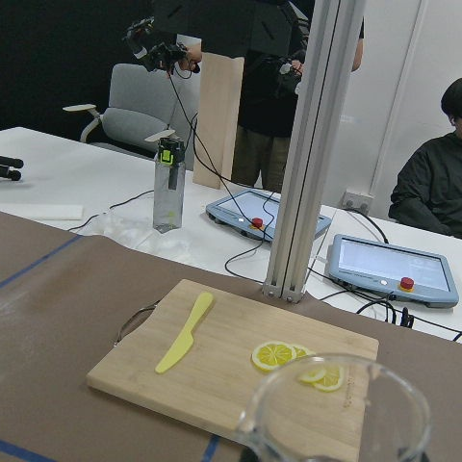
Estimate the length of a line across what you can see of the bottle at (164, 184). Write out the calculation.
Physical size ≈ 6.5 cm
Edges: (154, 184), (183, 185)
Size in pixels = sqrt((183 - 154)^2 + (185 - 184)^2) = 29 px
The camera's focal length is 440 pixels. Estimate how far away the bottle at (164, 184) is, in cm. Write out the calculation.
Depth = focal length * physical size / size in pixels = 440 * 6.5 / 29 = 98.6 cm
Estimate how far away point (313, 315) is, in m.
0.72
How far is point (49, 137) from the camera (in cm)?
156.2
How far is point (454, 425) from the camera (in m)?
0.57
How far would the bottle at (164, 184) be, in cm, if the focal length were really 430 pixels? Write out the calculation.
Depth = focal length * physical size / size in pixels = 430 * 6.5 / 29 = 96.4 cm
